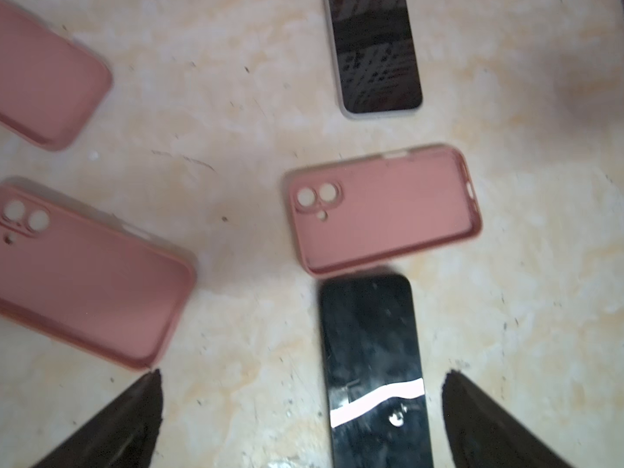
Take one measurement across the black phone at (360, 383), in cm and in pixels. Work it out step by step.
Actual span: about 7.4 cm
Opposite edges: (325, 387), (422, 377)
Span in the image = sqrt((422 - 325)^2 + (387 - 377)^2) = 98 px
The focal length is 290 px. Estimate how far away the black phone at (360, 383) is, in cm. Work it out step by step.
Distance from the camera = focal length * actual span / span in the image = 290 * 7.4 / 98 = 21.9 cm
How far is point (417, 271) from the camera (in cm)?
23.4
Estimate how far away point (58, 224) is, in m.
0.21
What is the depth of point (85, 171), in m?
0.21
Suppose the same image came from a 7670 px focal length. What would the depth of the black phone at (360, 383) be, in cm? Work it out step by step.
Distance from the camera = focal length * actual span / span in the image = 7670 * 7.4 / 98 = 579.2 cm
